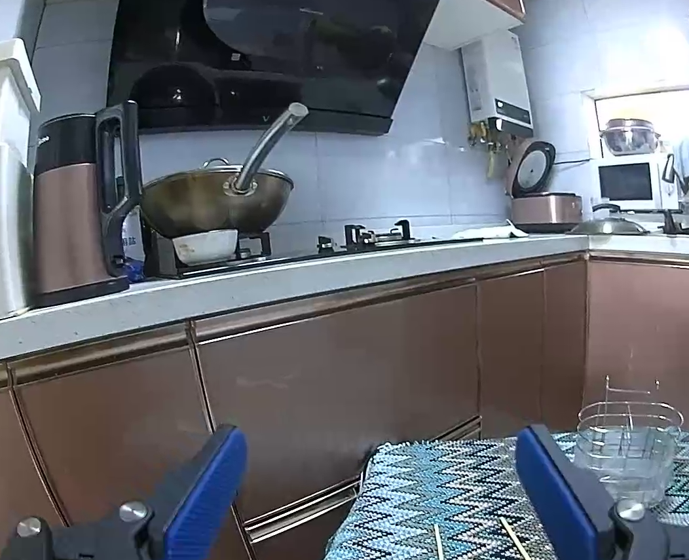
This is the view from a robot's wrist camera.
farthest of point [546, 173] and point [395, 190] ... Point [546, 173]
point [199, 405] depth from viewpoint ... 50 centimeters
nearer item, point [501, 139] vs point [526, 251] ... Point [526, 251]
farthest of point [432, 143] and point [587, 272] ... Point [432, 143]
